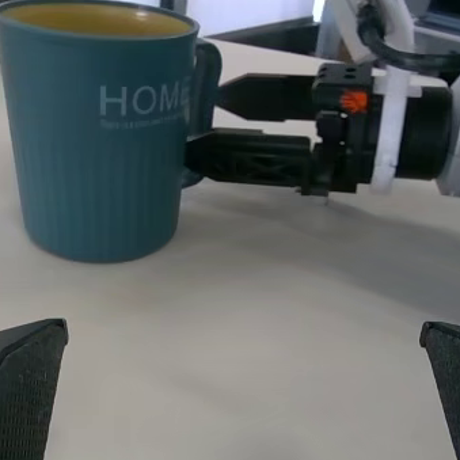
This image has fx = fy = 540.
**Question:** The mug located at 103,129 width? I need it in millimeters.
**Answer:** About 72 mm.

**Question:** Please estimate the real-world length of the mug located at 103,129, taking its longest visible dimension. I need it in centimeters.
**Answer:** About 11.6 cm.

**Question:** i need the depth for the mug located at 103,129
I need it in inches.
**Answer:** About 7.8 in.

